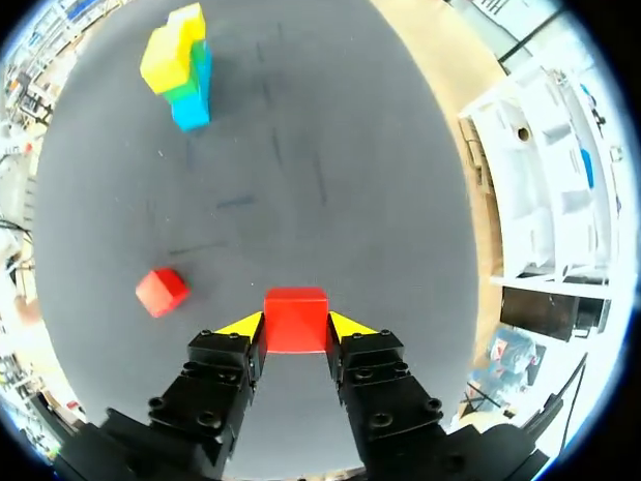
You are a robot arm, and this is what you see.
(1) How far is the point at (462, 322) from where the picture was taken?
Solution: About 21.7 cm.
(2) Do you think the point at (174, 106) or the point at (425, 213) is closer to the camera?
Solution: The point at (174, 106).
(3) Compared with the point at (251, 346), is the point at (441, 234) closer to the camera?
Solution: Nope.
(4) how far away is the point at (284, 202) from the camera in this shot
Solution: About 18.4 cm.
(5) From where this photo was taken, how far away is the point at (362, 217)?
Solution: About 19.6 cm.
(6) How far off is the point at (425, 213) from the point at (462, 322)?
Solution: About 14.7 cm.
